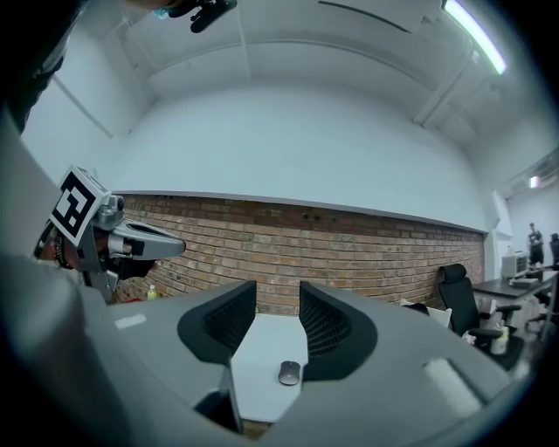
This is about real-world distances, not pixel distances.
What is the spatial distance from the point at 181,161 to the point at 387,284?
1742mm

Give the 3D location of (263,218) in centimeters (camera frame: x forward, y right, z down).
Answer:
(84.8, -10.9, -0.6)

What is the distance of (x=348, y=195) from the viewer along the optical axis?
73.3cm

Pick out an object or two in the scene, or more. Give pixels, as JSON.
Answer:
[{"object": "table", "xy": [258, 350]}, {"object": "mouse", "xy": [289, 373]}]

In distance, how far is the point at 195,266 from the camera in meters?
0.77

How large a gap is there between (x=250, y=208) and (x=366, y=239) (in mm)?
816

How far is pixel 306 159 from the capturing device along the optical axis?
0.80 metres

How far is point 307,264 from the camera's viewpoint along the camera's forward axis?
2.516 feet

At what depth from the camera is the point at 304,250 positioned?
31.17 inches

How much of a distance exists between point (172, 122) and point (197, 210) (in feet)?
3.70

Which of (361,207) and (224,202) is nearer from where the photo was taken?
(361,207)

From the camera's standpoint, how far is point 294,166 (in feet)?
2.58

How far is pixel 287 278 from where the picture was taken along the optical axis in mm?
747

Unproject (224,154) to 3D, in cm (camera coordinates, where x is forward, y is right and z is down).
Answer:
(81.9, -38.0, -44.6)

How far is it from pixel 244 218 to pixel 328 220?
1.808 feet

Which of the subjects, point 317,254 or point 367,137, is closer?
point 317,254

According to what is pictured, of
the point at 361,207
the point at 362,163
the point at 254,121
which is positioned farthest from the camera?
the point at 254,121

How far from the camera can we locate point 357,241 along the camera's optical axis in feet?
2.62
